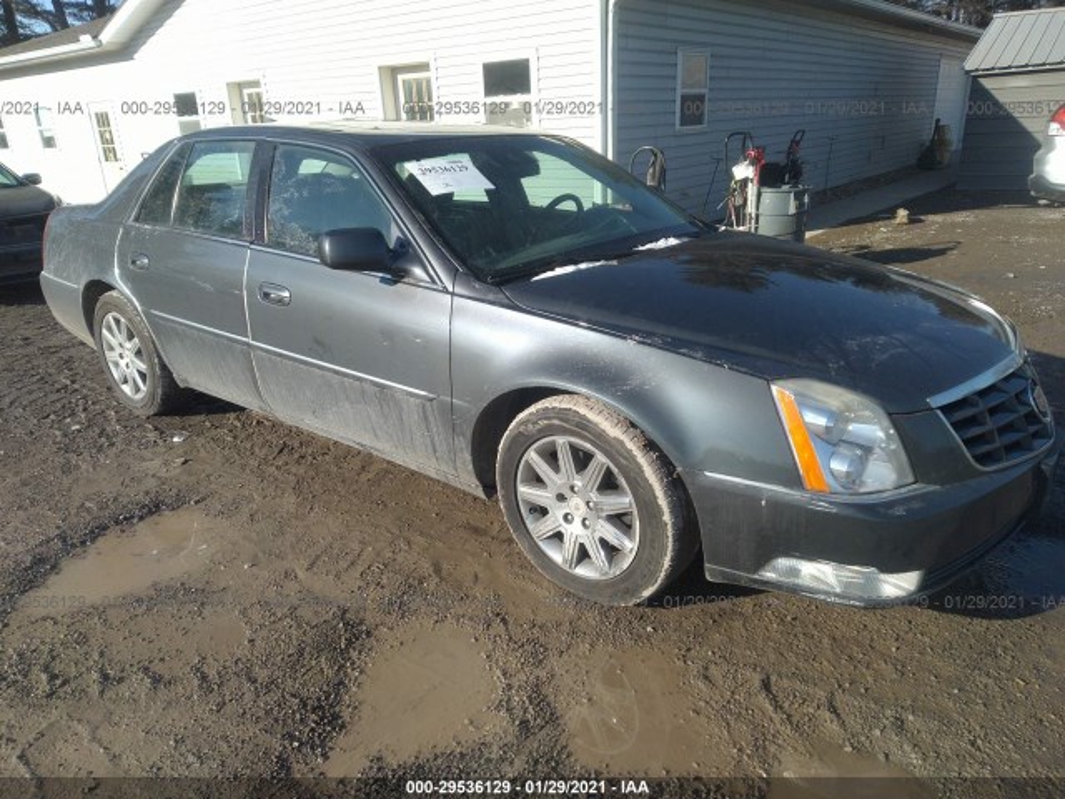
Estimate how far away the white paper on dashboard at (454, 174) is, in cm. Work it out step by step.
Endpoints: (402, 163), (494, 188)
True span: about 40.2 cm
Span in pixels = sqrt((494 - 402)^2 + (188 - 163)^2) = 95 px
Focal length: about 780 px
Distance = focal length * true span / span in pixels = 780 * 40.2 / 95 = 330.1 cm
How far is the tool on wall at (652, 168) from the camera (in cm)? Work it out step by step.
Endpoints: (650, 145), (650, 187)
True span: about 27.7 cm
Span in pixels = 187 - 145 = 42 px
Distance = focal length * true span / span in pixels = 780 * 27.7 / 42 = 514.4 cm
